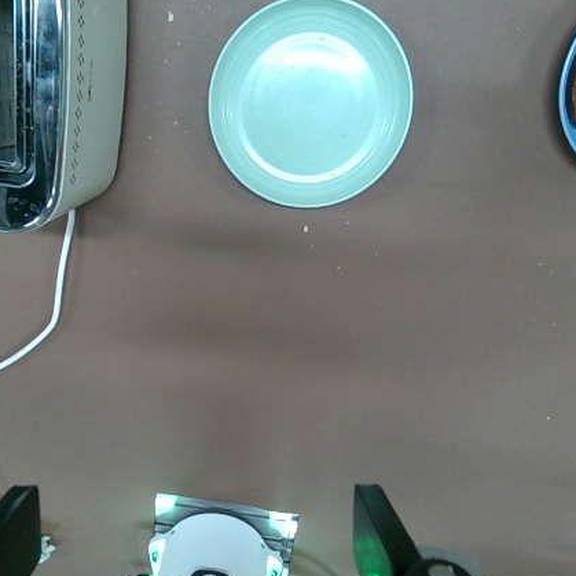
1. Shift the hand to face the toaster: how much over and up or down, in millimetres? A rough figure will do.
107 left and 206 up
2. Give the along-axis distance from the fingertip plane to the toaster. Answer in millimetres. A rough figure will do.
273
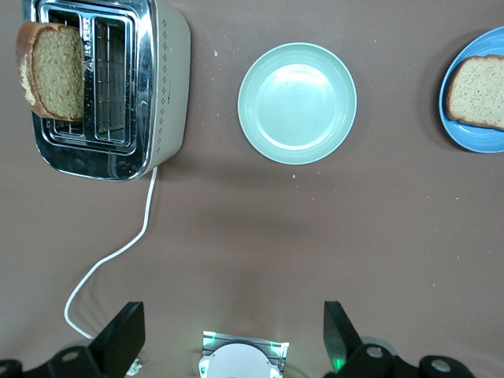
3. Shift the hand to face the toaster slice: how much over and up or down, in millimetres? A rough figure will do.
214 left and 183 up
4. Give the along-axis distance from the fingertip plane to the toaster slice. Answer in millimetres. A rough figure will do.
190
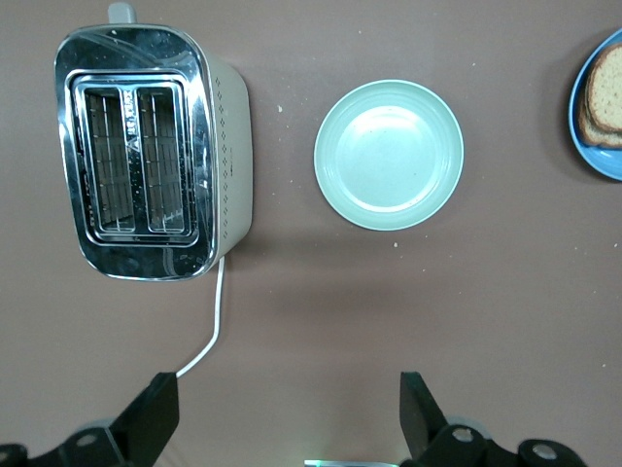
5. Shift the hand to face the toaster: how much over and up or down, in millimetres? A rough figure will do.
157 left and 115 up
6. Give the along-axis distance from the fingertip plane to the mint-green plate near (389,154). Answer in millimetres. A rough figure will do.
370
